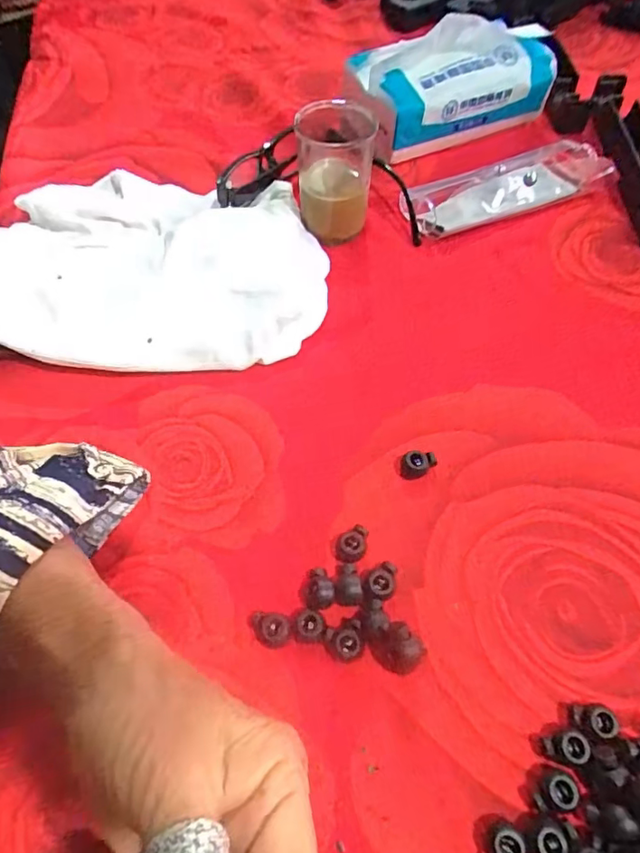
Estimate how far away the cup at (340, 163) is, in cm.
37.6
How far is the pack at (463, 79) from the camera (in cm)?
43.5
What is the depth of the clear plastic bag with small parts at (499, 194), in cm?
41.2
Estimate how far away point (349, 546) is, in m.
0.267
